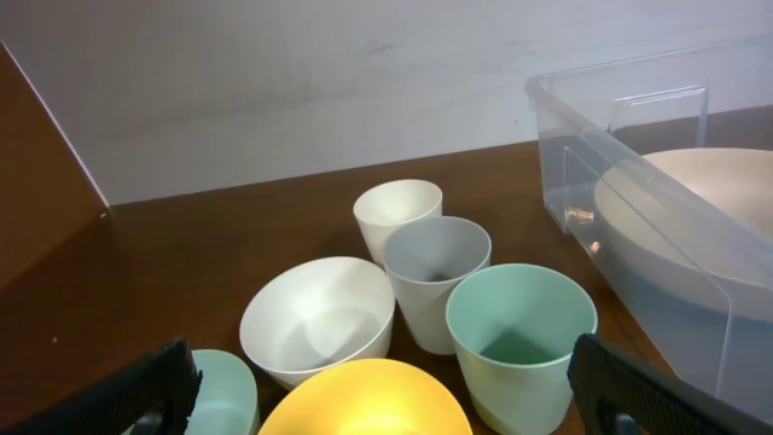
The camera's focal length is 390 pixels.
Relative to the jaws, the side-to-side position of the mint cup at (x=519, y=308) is 86 mm to the right.
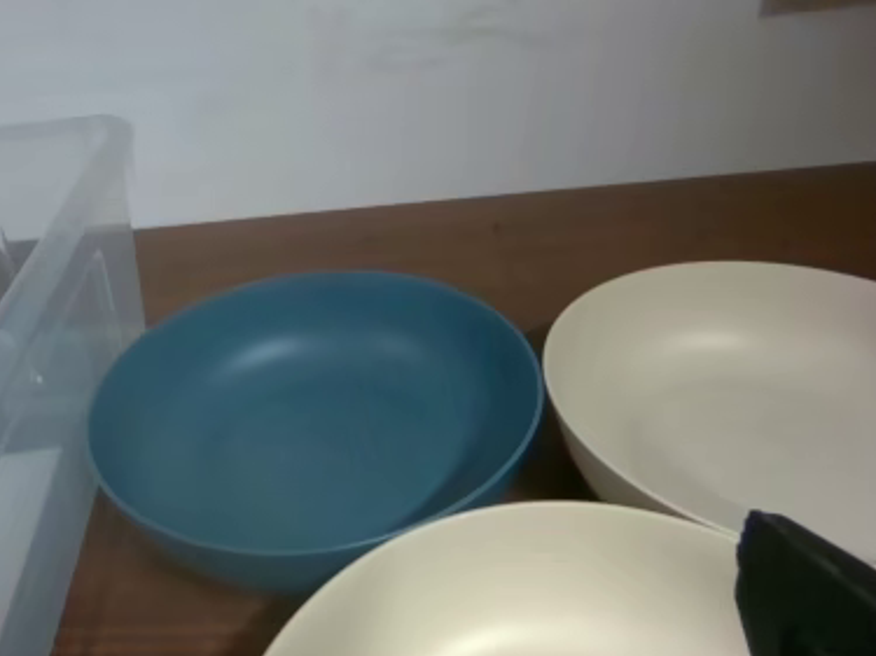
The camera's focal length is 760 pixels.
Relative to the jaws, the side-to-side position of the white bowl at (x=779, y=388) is 219 mm to the right.
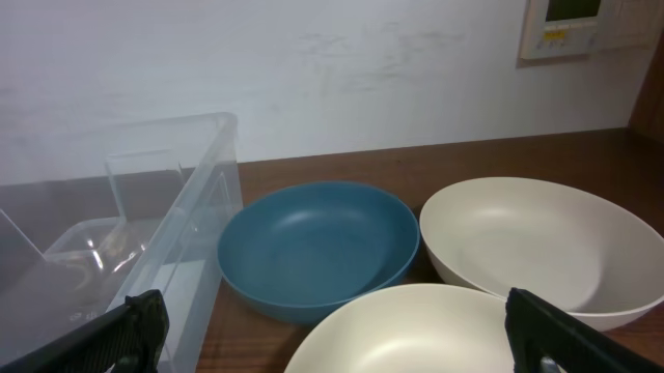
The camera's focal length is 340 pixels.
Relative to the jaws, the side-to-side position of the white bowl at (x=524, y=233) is 219 mm to the right.
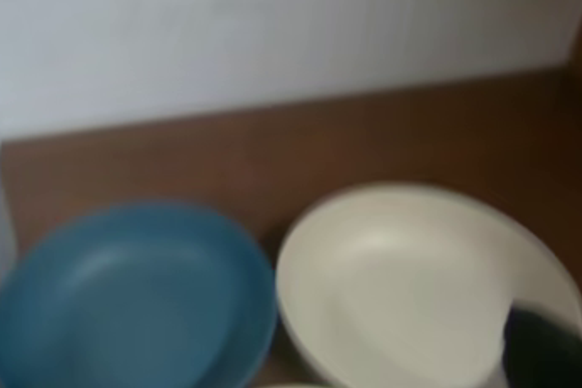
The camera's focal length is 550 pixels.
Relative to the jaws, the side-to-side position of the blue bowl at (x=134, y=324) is 62 mm to the left.
